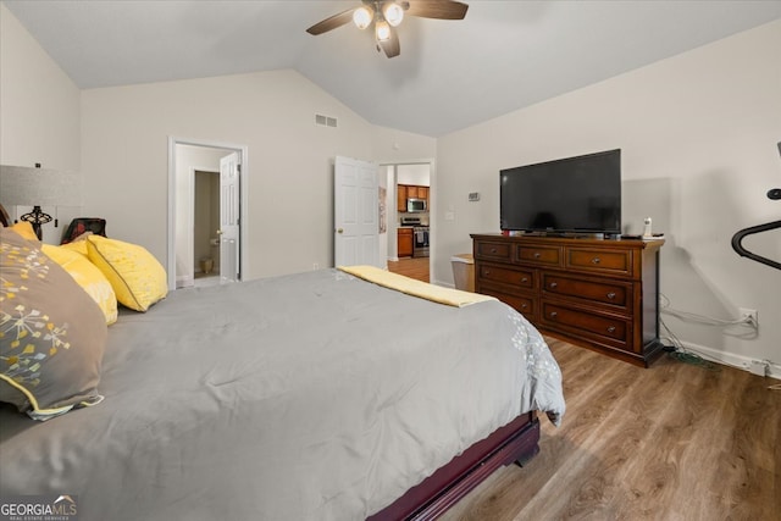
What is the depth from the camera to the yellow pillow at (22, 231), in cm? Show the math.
Opposite edges: (13, 223), (39, 241)
Real size parallel to the image plane: about 13.9 cm
Apparent size = sqrt((39 - 13)^2 + (241 - 223)^2) = 32 px
Focal length: about 330 px
Depth = focal length * real size / apparent size = 330 * 13.9 / 32 = 143.3 cm
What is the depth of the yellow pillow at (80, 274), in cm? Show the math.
Opposite edges: (45, 244), (115, 322)
Real size parallel to the image plane: about 39.3 cm
Apparent size = sqrt((115 - 45)^2 + (322 - 244)^2) = 105 px
Depth = focal length * real size / apparent size = 330 * 39.3 / 105 = 123.5 cm
